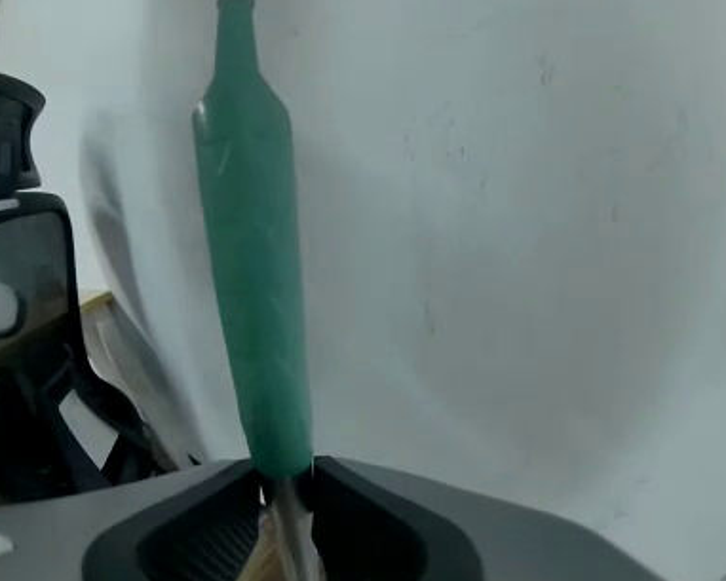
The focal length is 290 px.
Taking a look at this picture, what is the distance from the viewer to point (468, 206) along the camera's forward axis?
215 mm

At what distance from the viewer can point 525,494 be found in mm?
285

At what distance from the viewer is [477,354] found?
0.254 meters

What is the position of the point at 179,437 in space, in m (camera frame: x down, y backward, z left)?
(0.454, -0.692, 0.545)

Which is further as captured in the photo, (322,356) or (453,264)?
(322,356)

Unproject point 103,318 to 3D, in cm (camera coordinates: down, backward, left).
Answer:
(5.8, -54.0, 64.9)

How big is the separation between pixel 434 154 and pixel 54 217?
25.97 inches

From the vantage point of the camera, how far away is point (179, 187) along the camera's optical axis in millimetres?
315

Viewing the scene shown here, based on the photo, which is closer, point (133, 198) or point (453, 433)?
point (453, 433)

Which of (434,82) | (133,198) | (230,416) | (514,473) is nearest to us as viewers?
(434,82)

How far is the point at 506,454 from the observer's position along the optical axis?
278 millimetres

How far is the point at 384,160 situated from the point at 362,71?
0.072m

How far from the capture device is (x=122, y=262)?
454 mm

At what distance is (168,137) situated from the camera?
28.9 cm

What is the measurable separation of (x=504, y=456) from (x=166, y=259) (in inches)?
20.79

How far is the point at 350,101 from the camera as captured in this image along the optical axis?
0.213 m

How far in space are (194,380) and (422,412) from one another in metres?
0.458

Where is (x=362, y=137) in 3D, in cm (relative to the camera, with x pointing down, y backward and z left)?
(-12.2, -22.2, -0.3)

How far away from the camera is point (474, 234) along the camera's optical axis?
221mm

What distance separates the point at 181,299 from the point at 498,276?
17.33 inches

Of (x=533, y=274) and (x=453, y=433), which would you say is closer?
(x=533, y=274)

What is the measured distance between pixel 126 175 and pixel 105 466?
1.718ft

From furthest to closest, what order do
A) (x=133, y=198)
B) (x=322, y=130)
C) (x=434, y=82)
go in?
(x=133, y=198) → (x=322, y=130) → (x=434, y=82)
